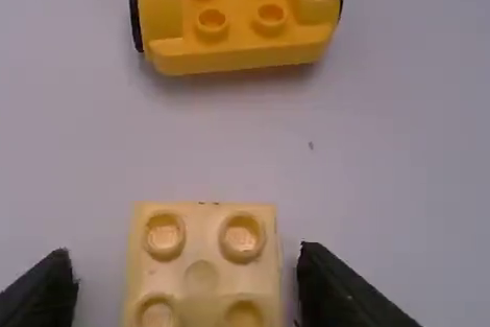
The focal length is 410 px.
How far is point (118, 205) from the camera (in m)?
0.11
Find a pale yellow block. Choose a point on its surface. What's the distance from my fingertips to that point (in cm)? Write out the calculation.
Where the fingertips would meet: pixel (187, 269), depth ≈ 9.5 cm
Pale yellow block: pixel (200, 316), depth ≈ 8.0 cm
Forward = object depth - fingertip depth = 8.0 - 9.5 = -1.5 cm
Right of the fingertips ≈ 0.3 cm
Down from the fingertips ≈ 0.4 cm
Total distance = √(forward² + right² + down²) = √((-1.5)² + 0.3² + 0.4²) = 1.6 cm
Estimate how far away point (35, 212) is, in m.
0.11
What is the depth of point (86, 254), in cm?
10.5
